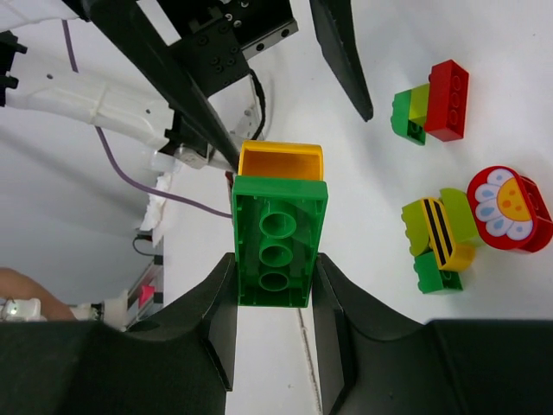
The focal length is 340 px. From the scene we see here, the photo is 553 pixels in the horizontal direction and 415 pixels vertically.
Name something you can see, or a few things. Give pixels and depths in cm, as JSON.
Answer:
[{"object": "yellow round brick", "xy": [281, 160], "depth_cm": 13.5}, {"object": "green brick", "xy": [278, 238], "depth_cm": 12.1}, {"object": "red flower brick", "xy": [510, 207], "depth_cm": 23.6}]

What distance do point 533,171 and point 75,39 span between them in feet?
2.875

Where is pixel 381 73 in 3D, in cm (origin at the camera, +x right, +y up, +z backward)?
(11.7, 16.5, -40.3)

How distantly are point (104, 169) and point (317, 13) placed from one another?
107.3cm

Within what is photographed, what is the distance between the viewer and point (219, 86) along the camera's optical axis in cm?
24.2

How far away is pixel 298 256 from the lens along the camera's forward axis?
134 mm

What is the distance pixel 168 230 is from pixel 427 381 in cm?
96.6

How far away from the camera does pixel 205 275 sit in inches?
27.35

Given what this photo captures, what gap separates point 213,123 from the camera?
0.655ft

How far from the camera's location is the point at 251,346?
20.19 inches

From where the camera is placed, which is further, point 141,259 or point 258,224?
point 141,259

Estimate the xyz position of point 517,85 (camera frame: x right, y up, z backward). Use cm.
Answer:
(19.3, 10.4, -27.6)

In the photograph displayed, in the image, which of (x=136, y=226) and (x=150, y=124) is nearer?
(x=150, y=124)

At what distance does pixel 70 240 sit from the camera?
125.5 cm

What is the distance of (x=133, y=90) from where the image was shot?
1.611 feet

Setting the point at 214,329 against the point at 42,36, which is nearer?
the point at 214,329

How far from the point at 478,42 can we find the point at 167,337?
367 millimetres

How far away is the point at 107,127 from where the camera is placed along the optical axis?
477mm
